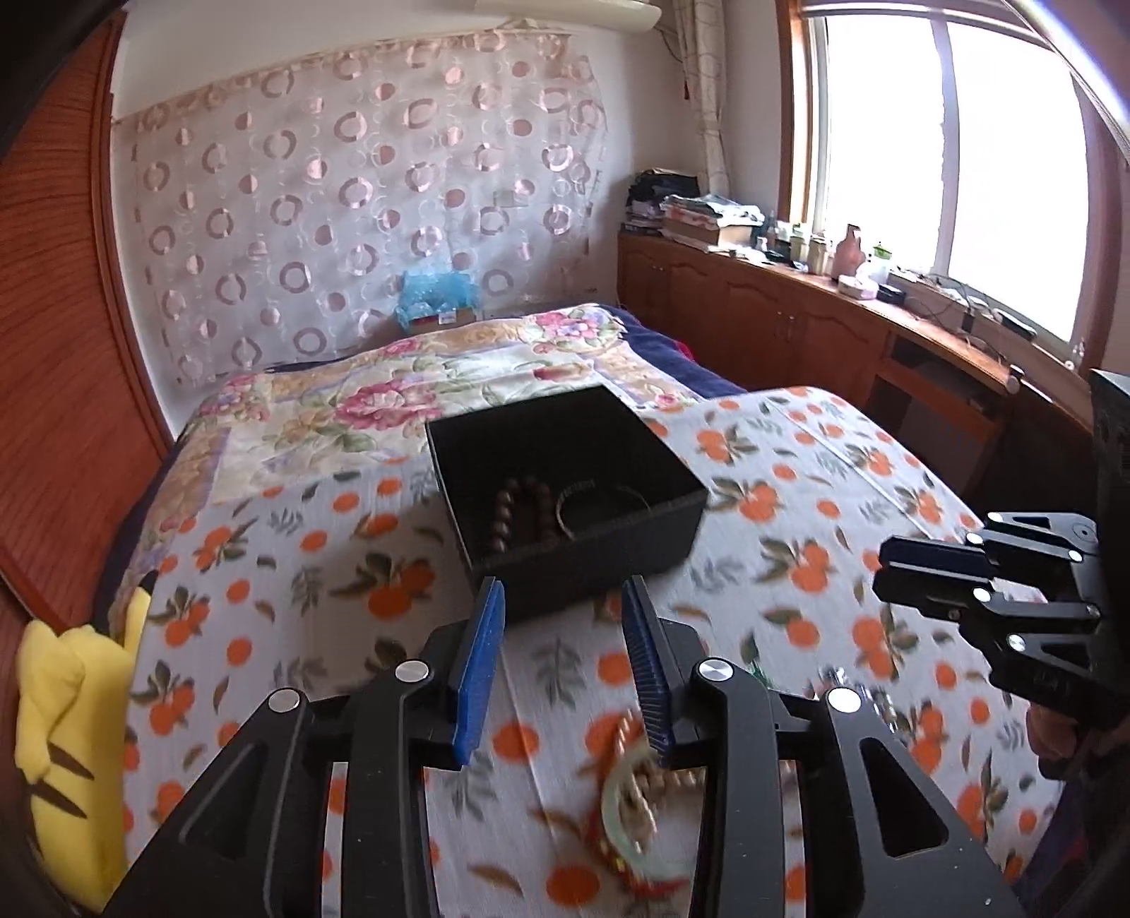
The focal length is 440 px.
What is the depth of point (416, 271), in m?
1.782
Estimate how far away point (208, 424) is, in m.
0.892
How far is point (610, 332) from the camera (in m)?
1.343
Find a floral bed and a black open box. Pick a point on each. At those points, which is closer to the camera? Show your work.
Floral bed: pixel (424, 396), depth: about 103.3 cm
Black open box: pixel (566, 487), depth: about 29.8 cm
Depths: 29.8 < 103.3
Answer: black open box
